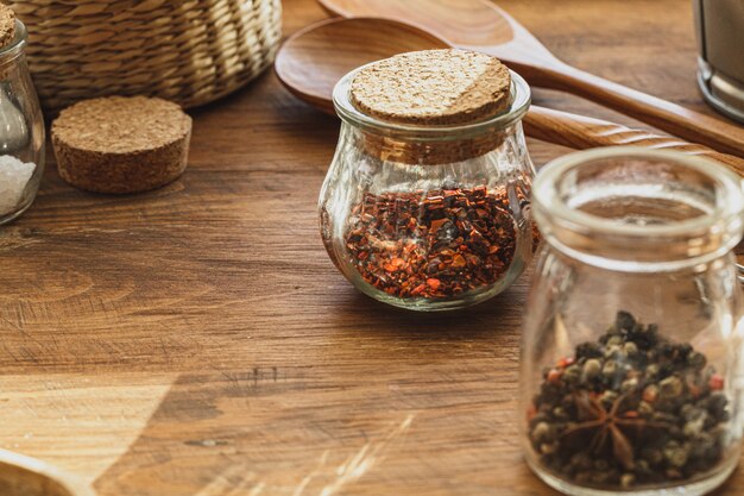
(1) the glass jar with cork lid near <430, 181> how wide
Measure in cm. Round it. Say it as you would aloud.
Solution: six centimetres
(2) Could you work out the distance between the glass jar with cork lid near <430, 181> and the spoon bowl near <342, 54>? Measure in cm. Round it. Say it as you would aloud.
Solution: eighteen centimetres
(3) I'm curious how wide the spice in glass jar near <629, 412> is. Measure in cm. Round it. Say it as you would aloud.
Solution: five centimetres
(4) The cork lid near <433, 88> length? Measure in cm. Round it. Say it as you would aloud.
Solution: five centimetres
